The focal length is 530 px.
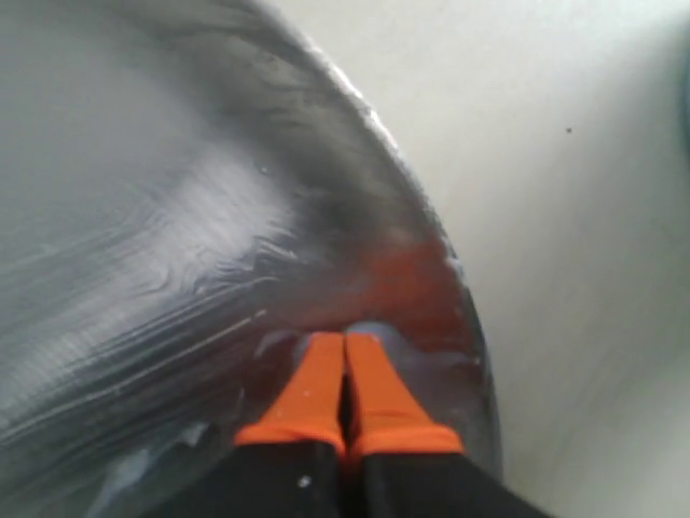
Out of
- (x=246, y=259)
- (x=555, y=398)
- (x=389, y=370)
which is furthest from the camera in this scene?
(x=555, y=398)

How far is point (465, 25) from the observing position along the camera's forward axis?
0.453 feet

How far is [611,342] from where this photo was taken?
0.500 feet

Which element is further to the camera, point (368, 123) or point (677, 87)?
point (677, 87)

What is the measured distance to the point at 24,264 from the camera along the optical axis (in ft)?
0.354

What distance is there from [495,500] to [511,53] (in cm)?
11.5

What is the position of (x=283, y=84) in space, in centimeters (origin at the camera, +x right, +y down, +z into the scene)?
(-1.3, -3.4, 11.9)

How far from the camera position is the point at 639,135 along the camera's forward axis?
0.155m

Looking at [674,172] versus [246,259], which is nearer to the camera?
[246,259]

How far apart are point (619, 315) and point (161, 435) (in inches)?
4.95

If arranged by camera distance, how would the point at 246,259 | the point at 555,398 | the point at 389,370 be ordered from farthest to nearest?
the point at 555,398
the point at 246,259
the point at 389,370

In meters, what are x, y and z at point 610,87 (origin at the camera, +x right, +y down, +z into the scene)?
(0.076, -0.041, 0.152)

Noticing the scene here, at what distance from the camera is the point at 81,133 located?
11.0cm

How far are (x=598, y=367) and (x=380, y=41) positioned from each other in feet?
0.353

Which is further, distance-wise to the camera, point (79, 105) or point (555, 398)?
point (555, 398)

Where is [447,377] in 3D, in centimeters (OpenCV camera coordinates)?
(2.6, 3.5, 13.1)

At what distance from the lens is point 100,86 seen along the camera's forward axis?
0.363ft

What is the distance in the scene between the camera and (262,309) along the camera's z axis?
123 mm

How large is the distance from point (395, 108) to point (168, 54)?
0.054 metres

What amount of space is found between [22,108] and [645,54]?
6.34 inches

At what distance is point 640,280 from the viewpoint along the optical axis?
155 mm

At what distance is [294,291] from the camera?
4.92 inches

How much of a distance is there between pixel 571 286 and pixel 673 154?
52mm
